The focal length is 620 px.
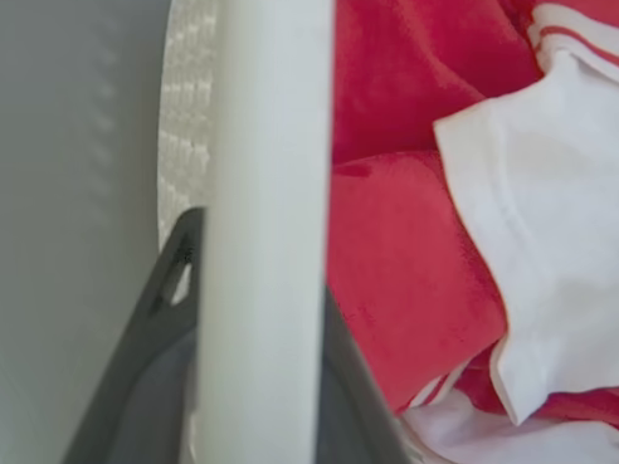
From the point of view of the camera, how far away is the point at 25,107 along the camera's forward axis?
17.6 centimetres

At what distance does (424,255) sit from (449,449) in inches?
3.32

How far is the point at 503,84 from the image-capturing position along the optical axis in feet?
0.54

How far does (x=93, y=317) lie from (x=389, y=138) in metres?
0.12

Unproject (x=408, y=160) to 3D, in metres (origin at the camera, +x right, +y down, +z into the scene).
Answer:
(0.023, -0.017, 0.152)

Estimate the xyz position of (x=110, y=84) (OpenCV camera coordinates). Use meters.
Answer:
(-0.064, -0.047, 0.188)

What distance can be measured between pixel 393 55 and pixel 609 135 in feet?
0.19

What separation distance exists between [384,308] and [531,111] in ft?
0.19

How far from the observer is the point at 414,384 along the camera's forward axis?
160mm

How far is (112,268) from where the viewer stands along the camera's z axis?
20.2 cm

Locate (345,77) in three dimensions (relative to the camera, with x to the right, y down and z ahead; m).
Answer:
(0.009, -0.039, 0.157)

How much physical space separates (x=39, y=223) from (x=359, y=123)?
0.343ft

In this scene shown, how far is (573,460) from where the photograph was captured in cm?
21.7

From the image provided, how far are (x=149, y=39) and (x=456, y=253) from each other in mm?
115

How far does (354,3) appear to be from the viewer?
0.505ft

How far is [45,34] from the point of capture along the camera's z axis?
17.5 cm

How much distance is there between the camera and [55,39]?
17.7 cm

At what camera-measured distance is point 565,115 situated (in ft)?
0.51
